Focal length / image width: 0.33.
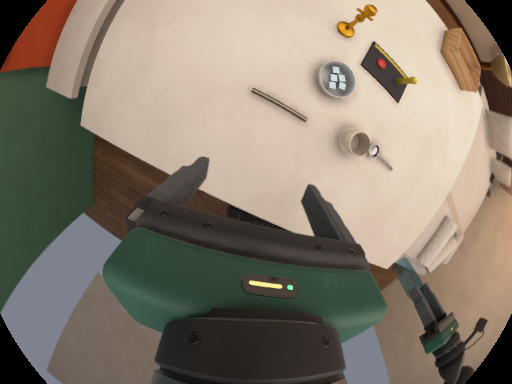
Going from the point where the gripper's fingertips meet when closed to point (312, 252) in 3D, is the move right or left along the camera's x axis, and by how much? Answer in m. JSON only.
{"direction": "right", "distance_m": 0.023}

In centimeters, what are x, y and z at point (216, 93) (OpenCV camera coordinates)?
(-11.6, -28.9, 43.4)

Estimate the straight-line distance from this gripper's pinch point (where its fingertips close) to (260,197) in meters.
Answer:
0.402

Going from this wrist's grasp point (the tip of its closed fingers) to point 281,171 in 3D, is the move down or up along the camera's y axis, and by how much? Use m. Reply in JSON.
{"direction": "up", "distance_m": 0.053}

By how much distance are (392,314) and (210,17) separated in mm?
4101

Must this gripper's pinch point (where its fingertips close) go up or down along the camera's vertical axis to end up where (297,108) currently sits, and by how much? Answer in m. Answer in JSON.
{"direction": "up", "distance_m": 0.232}

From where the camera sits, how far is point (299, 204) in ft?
1.953

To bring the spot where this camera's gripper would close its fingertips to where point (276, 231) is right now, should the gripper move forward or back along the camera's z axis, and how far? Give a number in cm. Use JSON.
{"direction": "back", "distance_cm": 10.9}

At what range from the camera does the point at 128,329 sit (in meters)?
1.982

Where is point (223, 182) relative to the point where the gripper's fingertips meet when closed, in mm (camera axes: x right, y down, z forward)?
(-110, -19, 378)

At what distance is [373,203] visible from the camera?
1.932 ft

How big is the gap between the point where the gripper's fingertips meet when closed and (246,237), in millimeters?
122

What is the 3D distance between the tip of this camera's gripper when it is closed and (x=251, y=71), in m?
0.397

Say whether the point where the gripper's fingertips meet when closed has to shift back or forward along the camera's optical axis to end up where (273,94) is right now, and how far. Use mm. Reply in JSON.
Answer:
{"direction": "forward", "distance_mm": 249}

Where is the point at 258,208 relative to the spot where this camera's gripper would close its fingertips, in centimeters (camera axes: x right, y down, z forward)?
(0.7, 7.1, 42.1)

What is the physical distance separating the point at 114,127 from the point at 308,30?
2.467 feet

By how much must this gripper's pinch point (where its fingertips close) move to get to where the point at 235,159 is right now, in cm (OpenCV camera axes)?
(-6.6, -8.9, 34.2)

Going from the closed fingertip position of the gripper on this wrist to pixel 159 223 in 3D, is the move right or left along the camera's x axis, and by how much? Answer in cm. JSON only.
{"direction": "left", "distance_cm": 4.0}

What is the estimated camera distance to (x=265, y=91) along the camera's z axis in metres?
0.431

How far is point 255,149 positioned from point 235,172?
100mm
